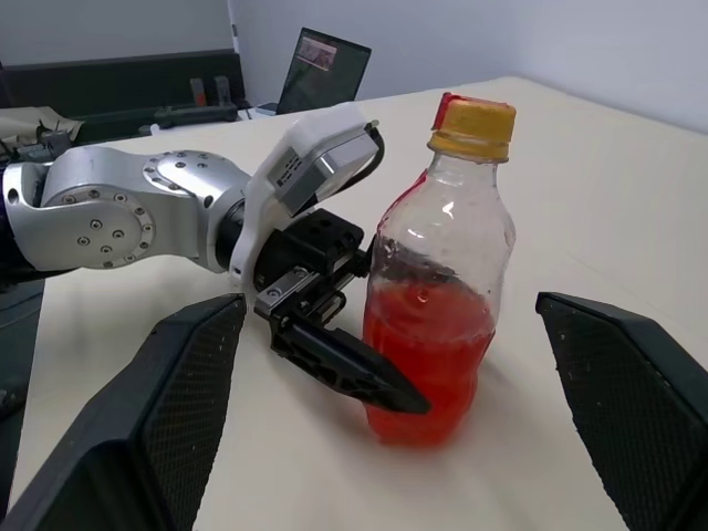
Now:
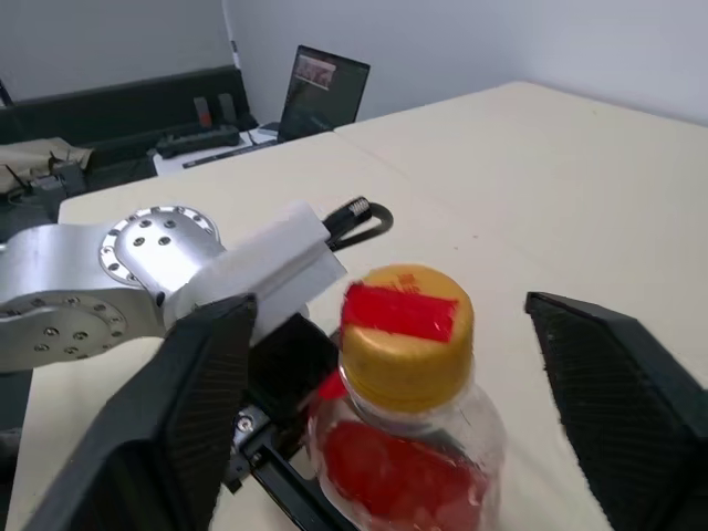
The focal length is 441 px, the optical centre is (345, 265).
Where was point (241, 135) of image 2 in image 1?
[239, 113]
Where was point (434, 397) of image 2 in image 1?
moved
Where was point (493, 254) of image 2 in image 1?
hidden
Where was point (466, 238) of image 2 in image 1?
hidden
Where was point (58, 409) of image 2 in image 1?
[61, 331]
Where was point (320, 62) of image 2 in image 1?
[322, 44]
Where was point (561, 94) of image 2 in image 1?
[553, 90]
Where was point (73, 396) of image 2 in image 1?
[76, 320]
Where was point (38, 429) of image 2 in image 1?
[42, 346]
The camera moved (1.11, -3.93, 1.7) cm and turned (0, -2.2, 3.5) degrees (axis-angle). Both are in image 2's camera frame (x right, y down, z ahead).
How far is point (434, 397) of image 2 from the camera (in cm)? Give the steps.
Same point in image 1: it moved, so can't triangulate
Estimated depth ≈ 9.6 cm
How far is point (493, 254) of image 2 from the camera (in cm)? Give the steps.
Same point in image 1: hidden, so can't triangulate
Estimated depth ≈ 37.4 cm
